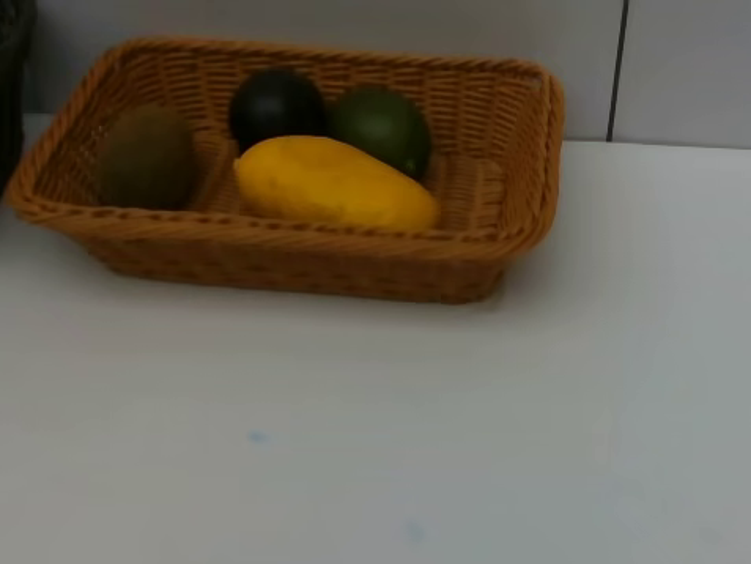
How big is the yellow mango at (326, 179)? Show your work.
Actual size ≈ 11.0 cm
Edge pixels: (234, 171), (424, 189)
Apparent size = √((424 − 234)² + (189 − 171)²) = 191 px
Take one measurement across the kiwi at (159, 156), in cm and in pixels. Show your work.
Actual size ≈ 5.6 cm
Edge pixels: (98, 156), (196, 156)
Apparent size = 196 − 98 = 98 px
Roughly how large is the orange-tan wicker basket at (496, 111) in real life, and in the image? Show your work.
Actual size ≈ 29.7 cm
Edge pixels: (30, 152), (557, 186)
Apparent size = √((557 − 30)² + (186 − 152)²) = 528 px
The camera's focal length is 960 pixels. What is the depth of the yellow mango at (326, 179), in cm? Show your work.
Distance from the camera = focal length × actual size ÷ apparent size = 960 × 11.0 ÷ 191 = 55.3 cm
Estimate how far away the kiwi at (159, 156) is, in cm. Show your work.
Distance from the camera = focal length × actual size ÷ apparent size = 960 × 5.6 ÷ 98 = 54.9 cm
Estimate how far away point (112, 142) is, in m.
0.555
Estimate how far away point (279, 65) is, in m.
0.641
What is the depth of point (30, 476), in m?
0.467
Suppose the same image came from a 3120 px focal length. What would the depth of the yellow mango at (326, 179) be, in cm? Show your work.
Distance from the camera = focal length × actual size ÷ apparent size = 3120 × 11.0 ÷ 191 = 179.7 cm
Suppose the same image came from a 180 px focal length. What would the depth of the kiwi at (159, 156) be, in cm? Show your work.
Distance from the camera = focal length × actual size ÷ apparent size = 180 × 5.6 ÷ 98 = 10.3 cm
